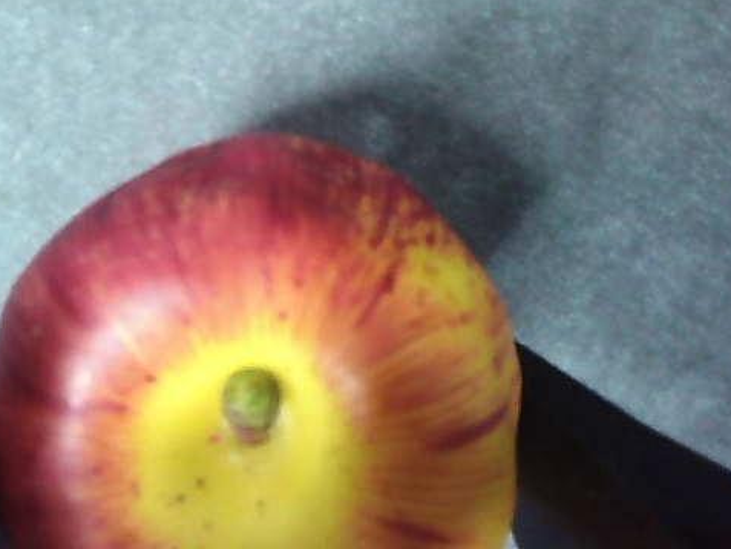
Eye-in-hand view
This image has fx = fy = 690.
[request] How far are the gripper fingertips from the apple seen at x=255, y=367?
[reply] 0.05 metres
